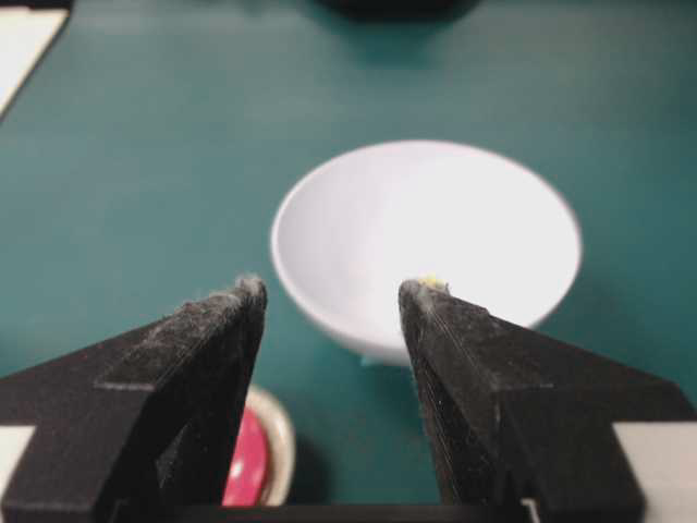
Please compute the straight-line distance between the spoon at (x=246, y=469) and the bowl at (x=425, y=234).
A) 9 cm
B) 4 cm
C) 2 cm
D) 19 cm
D
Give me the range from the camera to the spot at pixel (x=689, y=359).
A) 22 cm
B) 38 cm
B
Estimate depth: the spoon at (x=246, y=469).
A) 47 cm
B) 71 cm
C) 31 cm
C
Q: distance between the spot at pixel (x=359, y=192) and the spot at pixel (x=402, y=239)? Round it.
4 cm.
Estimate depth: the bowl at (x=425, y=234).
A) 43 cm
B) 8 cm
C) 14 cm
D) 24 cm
A
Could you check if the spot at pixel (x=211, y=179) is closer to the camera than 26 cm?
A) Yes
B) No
B
